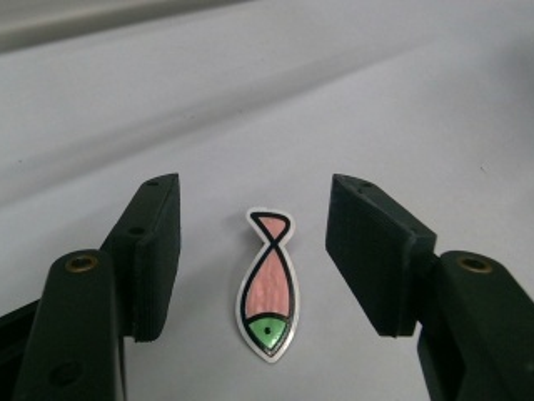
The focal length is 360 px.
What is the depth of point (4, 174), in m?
0.14
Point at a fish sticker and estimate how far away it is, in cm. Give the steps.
Pixel: (267, 296)
Edges: (261, 355), (279, 211)
Size in pixels = sqrt((279 - 261)^2 + (355 - 211)^2) = 145 px
Actual size ≈ 6.0 cm
Depth = focal length * actual size / size in pixels = 360 * 6.0 / 145 = 14.9 cm
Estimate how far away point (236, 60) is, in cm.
19.4
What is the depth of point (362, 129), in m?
0.20
